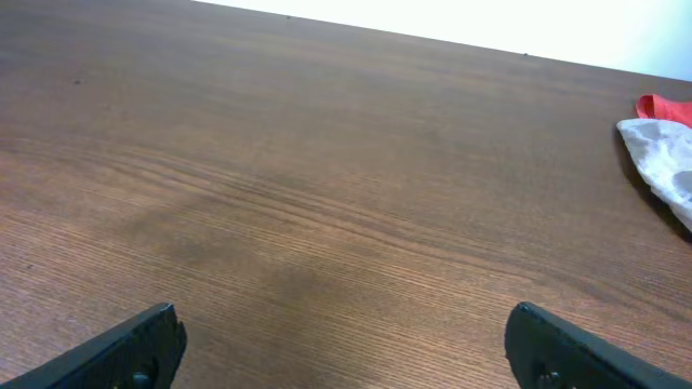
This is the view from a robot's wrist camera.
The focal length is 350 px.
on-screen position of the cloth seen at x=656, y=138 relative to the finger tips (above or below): Above.
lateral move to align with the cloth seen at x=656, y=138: 30.7 cm right.
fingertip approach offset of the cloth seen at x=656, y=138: 26.4 cm.
